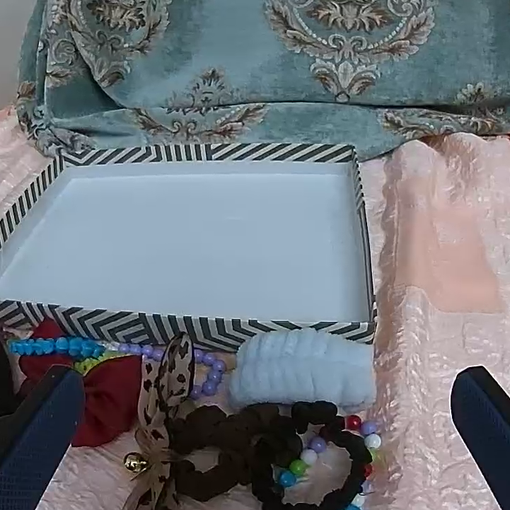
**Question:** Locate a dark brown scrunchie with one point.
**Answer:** (228, 440)

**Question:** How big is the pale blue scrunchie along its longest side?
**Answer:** 8.1 centimetres.

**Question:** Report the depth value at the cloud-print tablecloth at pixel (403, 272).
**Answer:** Not in this picture.

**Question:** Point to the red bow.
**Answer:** (106, 400)

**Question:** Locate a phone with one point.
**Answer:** Not in view.

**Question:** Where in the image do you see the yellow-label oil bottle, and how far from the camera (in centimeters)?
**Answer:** Yellow-label oil bottle not found.

